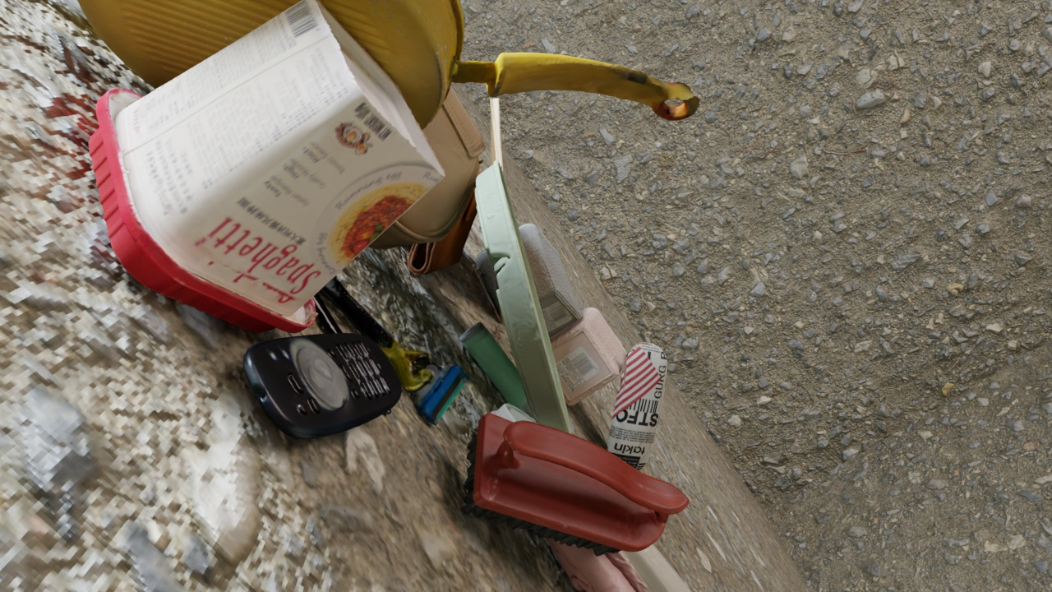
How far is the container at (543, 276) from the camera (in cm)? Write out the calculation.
Edges: (518, 226), (566, 330)
True size across the view ≈ 14.2 cm
Size in pixels = √((566 − 518)² + (330 − 226)²) = 115 px
Focal length ≈ 750 px
Distance = focal length × true size ÷ size in pixels = 750 × 14.2 ÷ 115 = 92.6 cm
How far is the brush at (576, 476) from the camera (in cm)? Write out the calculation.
Edges: (470, 442), (681, 511)
True size across the view ≈ 14.2 cm
Size in pixels = √((681 − 470)² + (511 − 442)²) = 222 px
Distance = focal length × true size ÷ size in pixels = 750 × 14.2 ÷ 222 = 48.0 cm
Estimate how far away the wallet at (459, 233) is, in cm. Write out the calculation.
Edges: (480, 166), (406, 262)
True size across the view ≈ 11.7 cm
Size in pixels = √((480 − 406)² + (262 − 166)²) = 121 px
Distance = focal length × true size ÷ size in pixels = 750 × 11.7 ÷ 121 = 72.5 cm
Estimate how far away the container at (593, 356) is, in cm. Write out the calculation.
Edges: (561, 386), (624, 346)
True size across the view ≈ 9.4 cm
Size in pixels = √((624 − 561)² + (386 − 346)²) = 75 px
Distance = focal length × true size ÷ size in pixels = 750 × 9.4 ÷ 75 = 94.0 cm
